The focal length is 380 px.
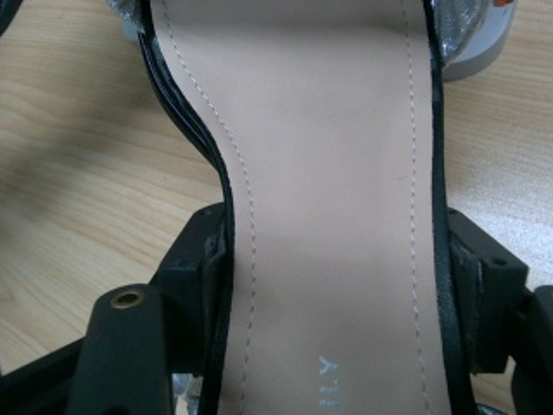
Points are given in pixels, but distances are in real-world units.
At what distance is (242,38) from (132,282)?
0.164m

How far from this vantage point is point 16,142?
0.299 meters

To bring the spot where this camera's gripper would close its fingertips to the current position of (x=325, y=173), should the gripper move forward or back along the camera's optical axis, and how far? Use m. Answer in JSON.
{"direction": "back", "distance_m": 0.034}

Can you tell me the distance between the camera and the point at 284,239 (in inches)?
2.95

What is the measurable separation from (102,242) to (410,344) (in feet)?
0.673

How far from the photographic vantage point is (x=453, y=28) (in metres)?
0.081

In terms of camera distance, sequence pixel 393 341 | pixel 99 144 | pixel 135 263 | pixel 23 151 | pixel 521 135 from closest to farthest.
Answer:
pixel 393 341
pixel 521 135
pixel 135 263
pixel 99 144
pixel 23 151

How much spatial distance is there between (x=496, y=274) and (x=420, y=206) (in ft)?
0.061

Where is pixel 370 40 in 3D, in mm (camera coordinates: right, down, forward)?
(21, -38, 83)

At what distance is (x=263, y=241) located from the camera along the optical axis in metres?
0.075

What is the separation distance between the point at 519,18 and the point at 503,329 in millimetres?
154

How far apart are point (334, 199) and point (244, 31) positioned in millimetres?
43

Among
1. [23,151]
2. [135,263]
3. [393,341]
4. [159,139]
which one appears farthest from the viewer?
[23,151]

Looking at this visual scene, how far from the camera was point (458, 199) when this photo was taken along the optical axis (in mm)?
150

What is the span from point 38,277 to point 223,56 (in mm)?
224

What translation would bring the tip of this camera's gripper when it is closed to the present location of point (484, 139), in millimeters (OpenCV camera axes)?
(73, -35, 40)

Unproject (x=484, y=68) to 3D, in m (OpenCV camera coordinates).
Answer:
(0.092, -0.061, 0.160)

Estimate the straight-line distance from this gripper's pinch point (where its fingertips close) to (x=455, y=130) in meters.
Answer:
0.088

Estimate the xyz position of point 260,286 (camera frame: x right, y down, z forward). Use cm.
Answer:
(-0.3, 1.5, 7.3)

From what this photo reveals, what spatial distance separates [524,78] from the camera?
6.00 inches

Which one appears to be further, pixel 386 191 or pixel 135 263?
pixel 135 263

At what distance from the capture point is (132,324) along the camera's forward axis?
6.0 centimetres

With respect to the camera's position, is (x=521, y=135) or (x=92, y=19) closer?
(x=521, y=135)

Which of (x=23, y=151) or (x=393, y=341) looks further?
(x=23, y=151)

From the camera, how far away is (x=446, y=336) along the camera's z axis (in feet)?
0.220

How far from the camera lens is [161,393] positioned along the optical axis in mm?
47

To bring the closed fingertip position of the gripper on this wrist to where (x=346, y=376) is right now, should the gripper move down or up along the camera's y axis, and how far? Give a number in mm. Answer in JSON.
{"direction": "down", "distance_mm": 23}
